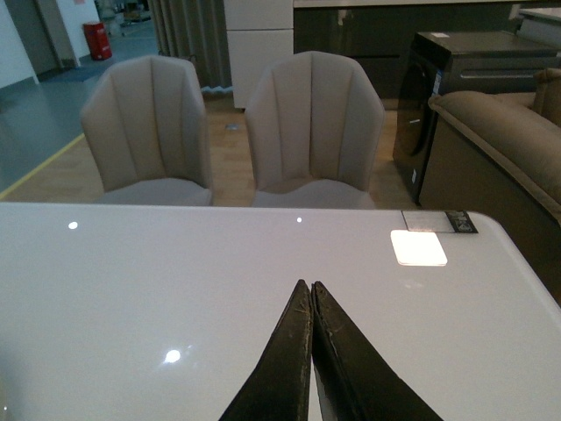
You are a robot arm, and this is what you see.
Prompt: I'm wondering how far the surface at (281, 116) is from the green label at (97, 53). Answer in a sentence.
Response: There isn't a green label in this view.

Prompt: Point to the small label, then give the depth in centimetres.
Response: (434, 220), 73.2 centimetres

